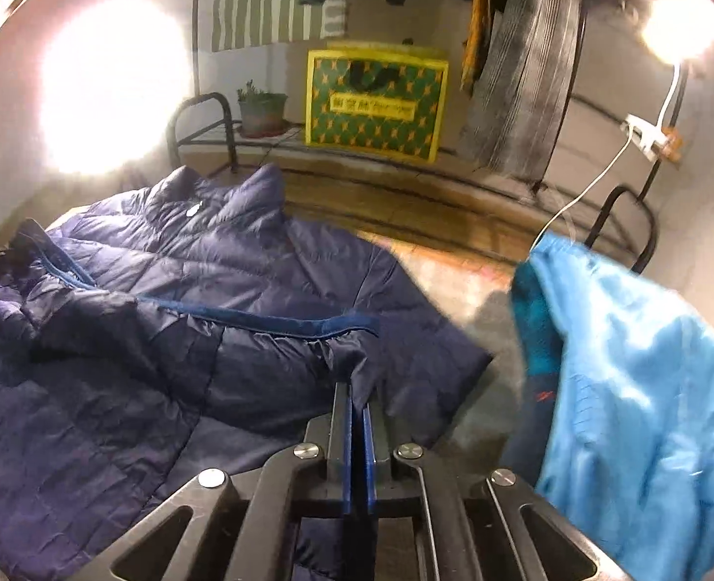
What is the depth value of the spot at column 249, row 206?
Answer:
The range from the camera to the spot at column 249, row 206 is 28.2 centimeters.
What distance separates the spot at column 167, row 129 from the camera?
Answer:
Looking through the camera, the spot at column 167, row 129 is about 67.6 centimeters away.
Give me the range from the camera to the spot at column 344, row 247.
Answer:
The spot at column 344, row 247 appears at a camera distance of 25.3 centimeters.
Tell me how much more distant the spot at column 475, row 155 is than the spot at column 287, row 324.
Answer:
Depth-wise, the spot at column 475, row 155 exceeds the spot at column 287, row 324 by 36.8 centimeters.
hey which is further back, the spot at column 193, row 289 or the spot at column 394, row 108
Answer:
For the spot at column 193, row 289 versus the spot at column 394, row 108, the deeper object is the spot at column 394, row 108.
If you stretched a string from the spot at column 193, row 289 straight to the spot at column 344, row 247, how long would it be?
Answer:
From the spot at column 193, row 289 to the spot at column 344, row 247 it is 12.8 centimeters.
